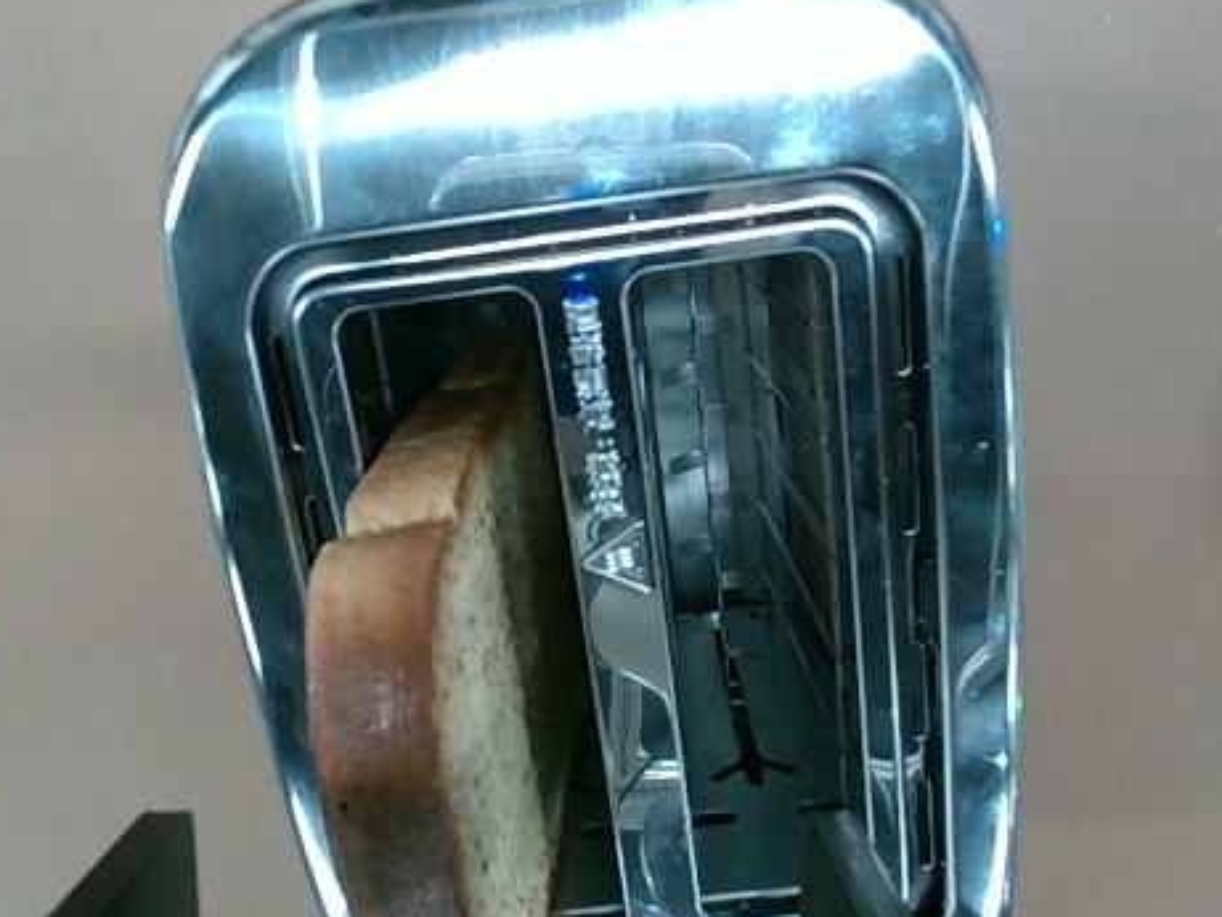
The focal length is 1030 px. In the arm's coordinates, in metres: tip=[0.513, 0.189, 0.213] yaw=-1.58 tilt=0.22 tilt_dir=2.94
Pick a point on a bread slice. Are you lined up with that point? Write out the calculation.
Bread slice: pixel (444, 637)
Where the gripper would land: (515, 752)
Error right in the picture ~ -0.009 m
Error up in the picture ~ 0.032 m
Picture right, in the arm's axes = (cos(yaw), sin(yaw)) = (cos(-1.58), sin(-1.58)) = (-0.009, -1.000)
Picture up, in the arm's axes = (-sin(yaw), cos(yaw)) = (1.000, -0.009)
Move = error right * picture right + error up * picture up = -0.009 * (-0.009, -1.000) + 0.032 * (1.000, -0.009) = (0.032, 0.009) m
Goal = tip + move = (0.513, 0.189) + (0.032, 0.009) = (0.545, 0.198) m
Distance to move = sqrt(0.032**2 + 0.009**2) = 0.033 m
Lined up (within 0.02 m)? 0.033 >= 0.02, so no
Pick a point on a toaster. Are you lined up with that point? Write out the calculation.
Toaster: pixel (685, 160)
Where the gripper would land: (515, 752)
Error right in the picture ~ 0.030 m
Error up in the picture ~ 0.101 m
Picture right, in the arm's axes = (cos(yaw), sin(yaw)) = (cos(-1.58), sin(-1.58)) = (-0.009, -1.000)
Picture up, in the arm's axes = (-sin(yaw), cos(yaw)) = (1.000, -0.009)
Move = error right * picture right + error up * picture up = 0.030 * (-0.009, -1.000) + 0.101 * (1.000, -0.009) = (0.101, -0.031) m
Goal = tip + move = (0.513, 0.189) + (0.101, -0.031) = (0.614, 0.158) m
Distance to move = sqrt(0.101**2 + (-0.031)**2) = 0.106 m
Lined up (within 0.02 m)? 0.106 >= 0.02, so no
